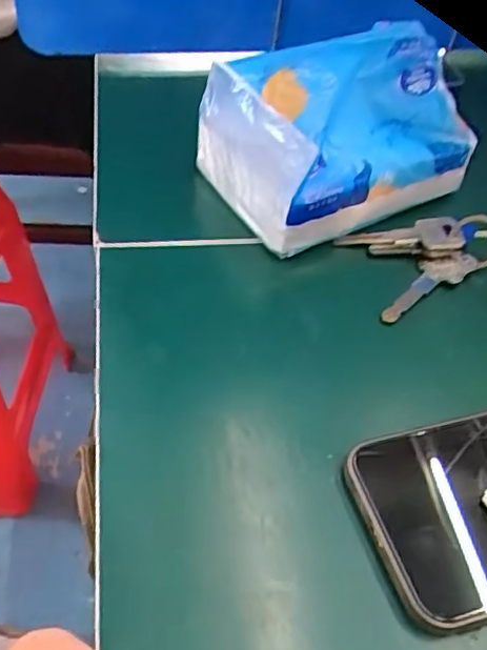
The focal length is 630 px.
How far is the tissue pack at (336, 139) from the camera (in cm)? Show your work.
Edge pixels: (200, 172), (444, 75)
Physical span ≈ 15.1 cm
Span in the image = √((444 - 200)² + (172 - 75)²) = 263 px
Depth = focal length · physical span / span in the image = 630 · 15.1 / 263 = 36.2 cm
